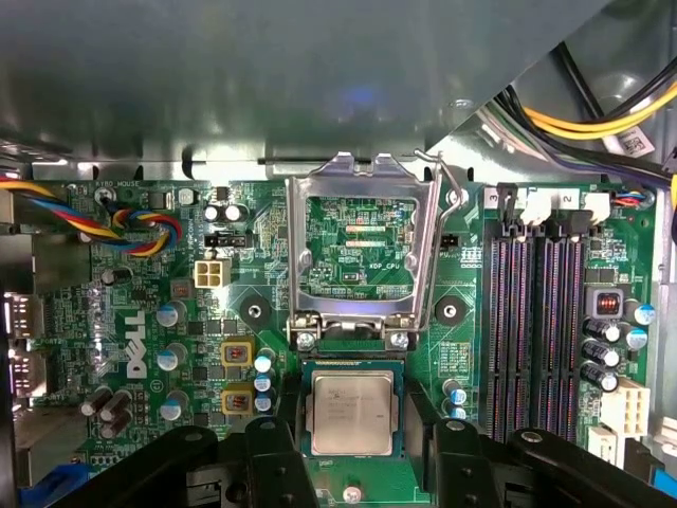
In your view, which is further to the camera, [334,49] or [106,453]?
[106,453]

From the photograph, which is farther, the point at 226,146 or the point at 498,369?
the point at 498,369

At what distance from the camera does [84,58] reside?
6.6 cm

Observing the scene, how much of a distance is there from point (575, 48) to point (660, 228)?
79mm

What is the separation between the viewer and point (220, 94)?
0.278 ft

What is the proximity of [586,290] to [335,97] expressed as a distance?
0.13m

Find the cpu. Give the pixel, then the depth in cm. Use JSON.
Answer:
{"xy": [351, 406], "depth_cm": 15.5}

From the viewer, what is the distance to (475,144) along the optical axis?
6.53 inches

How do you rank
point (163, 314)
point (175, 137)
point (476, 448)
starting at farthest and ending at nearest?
point (163, 314), point (175, 137), point (476, 448)

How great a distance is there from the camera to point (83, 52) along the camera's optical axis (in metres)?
0.06

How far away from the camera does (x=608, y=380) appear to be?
0.15m

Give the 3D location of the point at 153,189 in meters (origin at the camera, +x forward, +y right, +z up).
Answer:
(0.156, -0.068, 0.027)

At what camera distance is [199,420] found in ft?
0.53

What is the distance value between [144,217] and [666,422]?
0.22 m

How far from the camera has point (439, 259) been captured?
0.16 metres

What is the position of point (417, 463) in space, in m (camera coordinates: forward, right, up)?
(0.123, 0.024, -0.059)

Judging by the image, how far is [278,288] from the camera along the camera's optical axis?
0.16 m

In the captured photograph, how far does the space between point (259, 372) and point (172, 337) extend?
3.6cm
